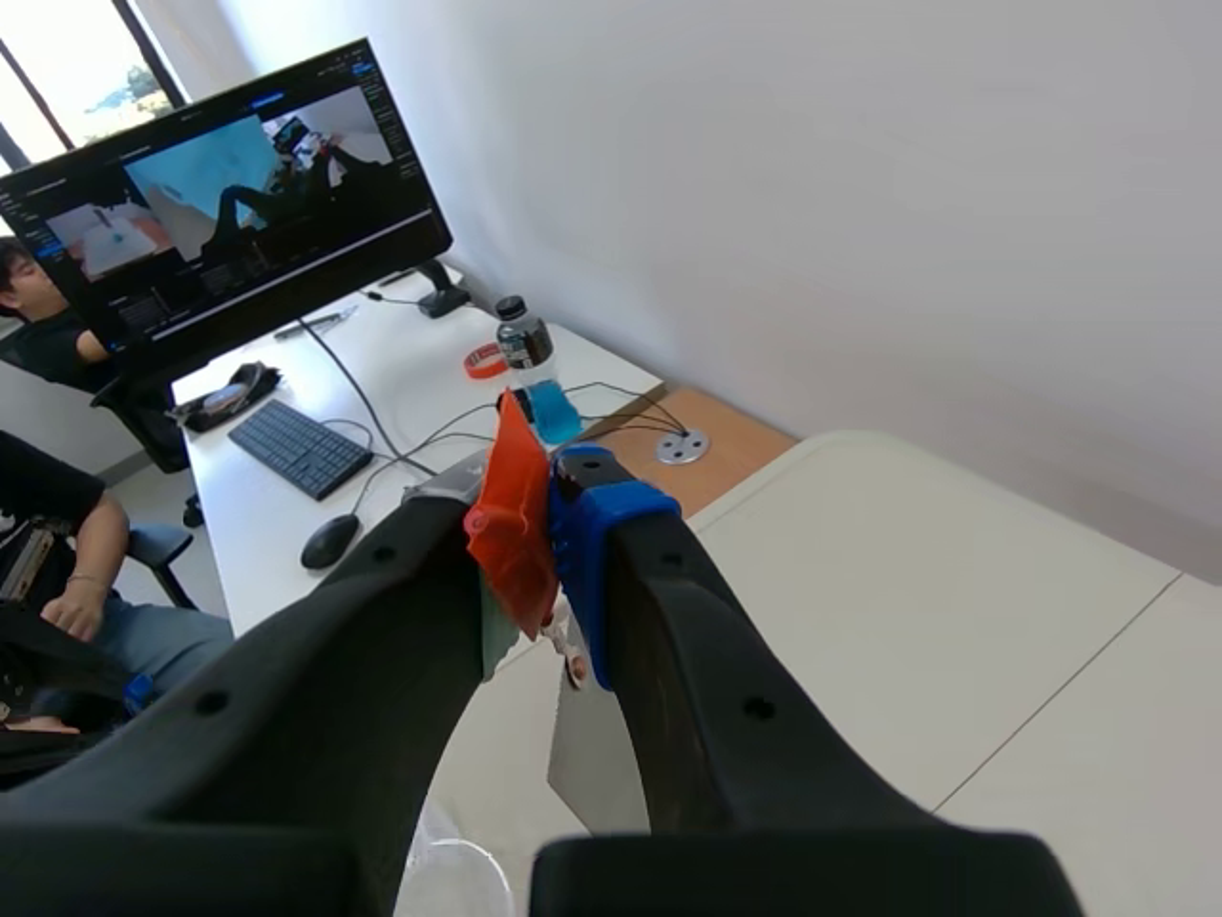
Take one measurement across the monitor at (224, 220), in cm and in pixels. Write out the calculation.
Real size ≈ 59.2 cm
Edge pixels: (60, 289), (409, 143)
Size in the image = √((409 - 60)² + (289 - 143)²) = 378 px
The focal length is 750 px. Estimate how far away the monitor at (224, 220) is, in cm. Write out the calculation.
Distance = focal length × real size / size in the image = 750 × 59.2 / 378 = 117.5 cm
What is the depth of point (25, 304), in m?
2.24
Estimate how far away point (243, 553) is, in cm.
109.6
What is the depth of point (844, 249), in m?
0.74
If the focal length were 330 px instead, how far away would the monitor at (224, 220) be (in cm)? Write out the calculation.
Distance = focal length × real size / size in the image = 330 × 59.2 / 378 = 51.7 cm
